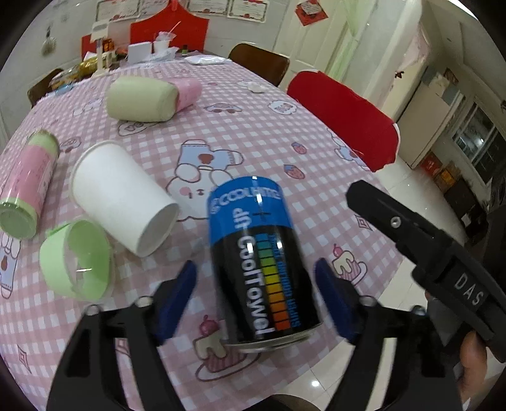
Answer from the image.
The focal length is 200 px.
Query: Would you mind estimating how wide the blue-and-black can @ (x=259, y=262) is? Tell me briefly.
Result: Maybe 5.7 cm.
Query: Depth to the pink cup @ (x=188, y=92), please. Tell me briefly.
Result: Roughly 26.9 cm from the viewpoint.
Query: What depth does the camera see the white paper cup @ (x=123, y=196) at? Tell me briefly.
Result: 11.5 cm or so.
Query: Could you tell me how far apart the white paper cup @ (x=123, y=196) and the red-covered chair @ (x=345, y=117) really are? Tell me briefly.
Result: ~63.2 cm
